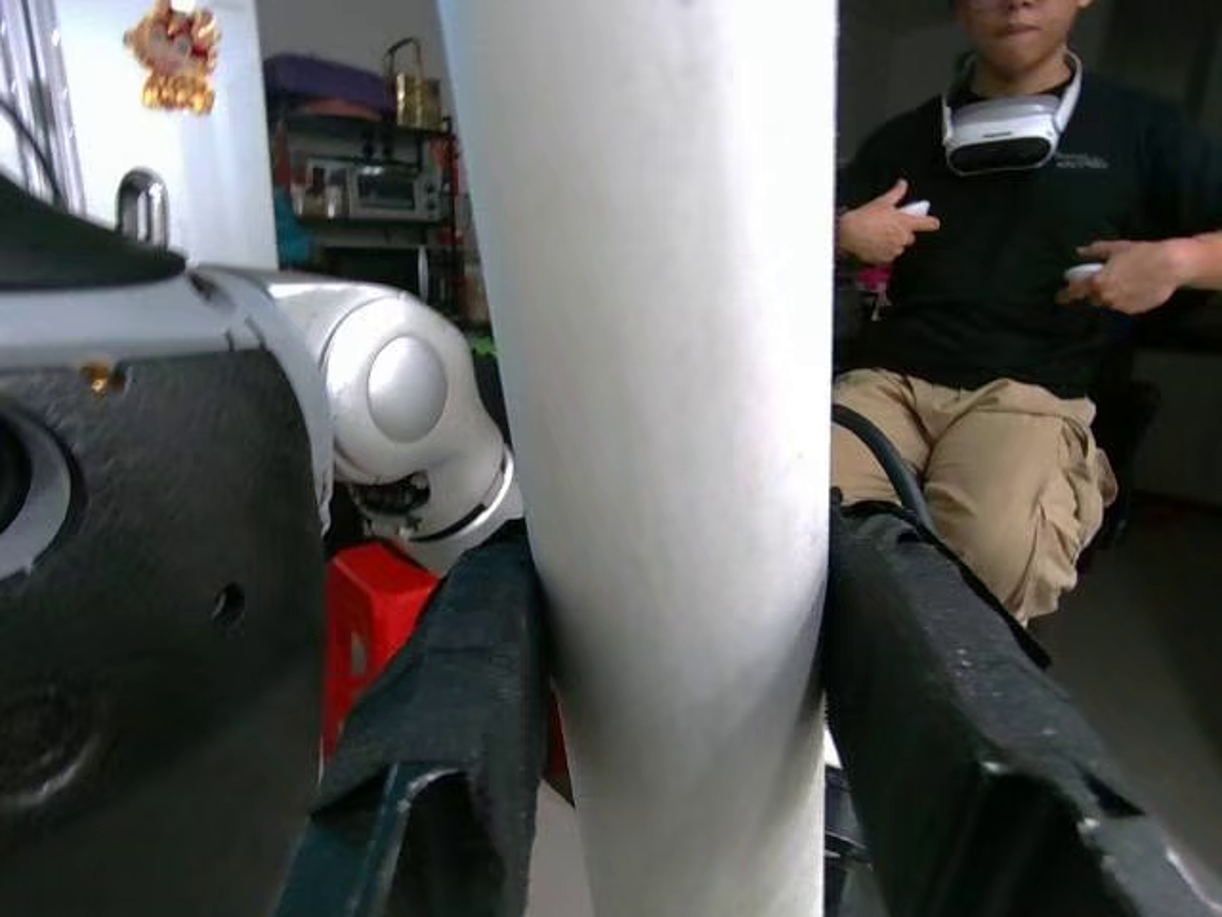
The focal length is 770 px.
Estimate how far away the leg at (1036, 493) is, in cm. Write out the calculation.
Real size ≈ 22.3 cm
Endpoints: (960, 417), (1086, 543)
Size in pixels = √((1086 − 960)² + (543 − 417)²) = 178 px
Distance from the camera = focal length × real size / size in pixels = 770 × 22.3 / 178 = 96.5 cm
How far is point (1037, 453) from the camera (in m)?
1.007
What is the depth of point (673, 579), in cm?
7.4
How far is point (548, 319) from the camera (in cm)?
6.9
